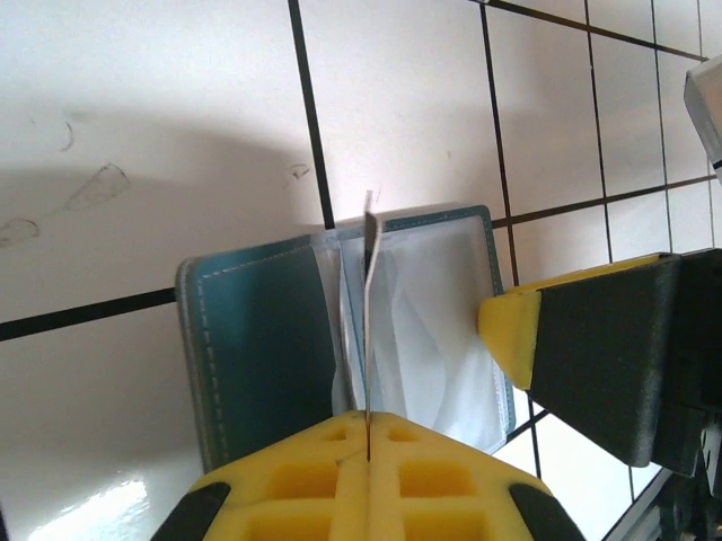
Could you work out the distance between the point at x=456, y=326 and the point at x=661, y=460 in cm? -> 7.7
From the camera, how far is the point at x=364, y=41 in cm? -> 15.8
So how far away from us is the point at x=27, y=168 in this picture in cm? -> 10.0
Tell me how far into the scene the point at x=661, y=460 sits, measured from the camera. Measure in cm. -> 12.8
